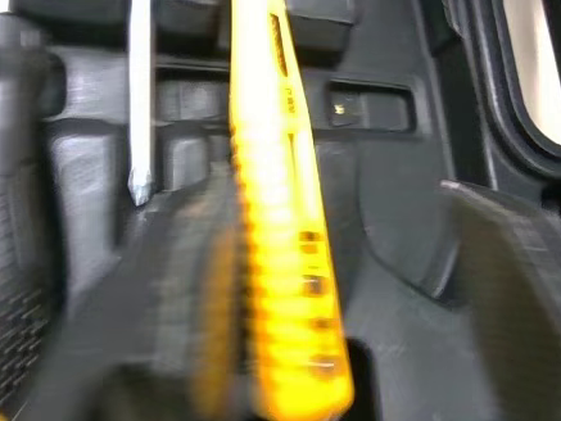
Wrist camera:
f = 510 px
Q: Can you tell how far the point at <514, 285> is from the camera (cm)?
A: 7.1 centimetres.
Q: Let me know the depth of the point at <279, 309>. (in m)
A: 0.098 metres.
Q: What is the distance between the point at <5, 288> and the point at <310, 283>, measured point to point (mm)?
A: 53 millimetres.
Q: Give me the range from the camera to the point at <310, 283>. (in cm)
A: 10.0 centimetres.
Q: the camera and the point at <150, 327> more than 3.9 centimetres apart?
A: Yep.
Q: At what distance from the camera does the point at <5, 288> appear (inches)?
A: 3.4 inches.
